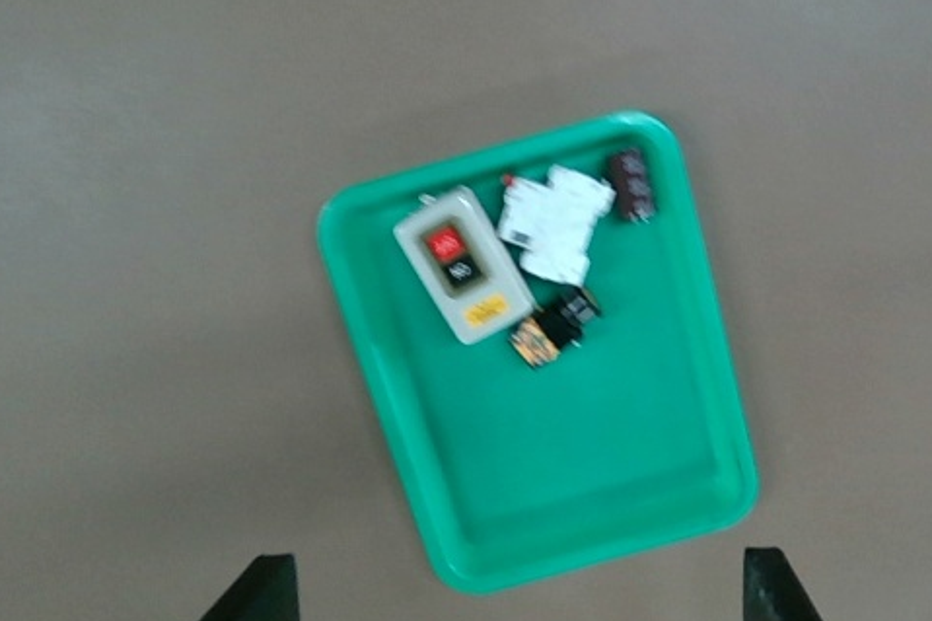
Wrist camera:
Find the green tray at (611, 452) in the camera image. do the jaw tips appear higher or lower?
Lower

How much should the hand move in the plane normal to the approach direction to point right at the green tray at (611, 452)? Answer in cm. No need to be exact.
Right 4cm, down 11cm

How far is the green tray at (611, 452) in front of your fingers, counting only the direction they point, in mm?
430mm

